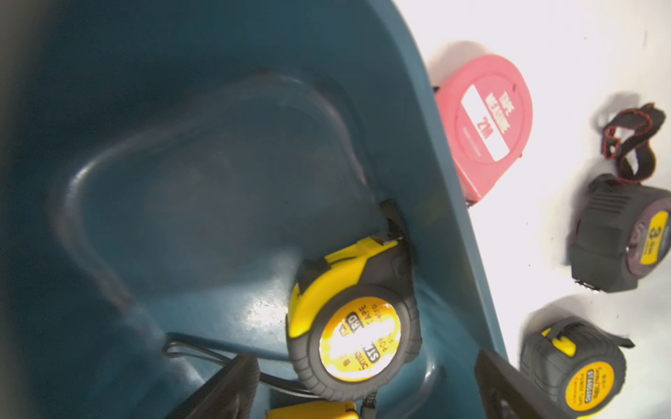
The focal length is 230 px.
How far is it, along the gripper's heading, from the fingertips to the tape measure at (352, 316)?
2.4 centimeters
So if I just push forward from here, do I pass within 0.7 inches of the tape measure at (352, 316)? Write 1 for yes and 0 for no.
1
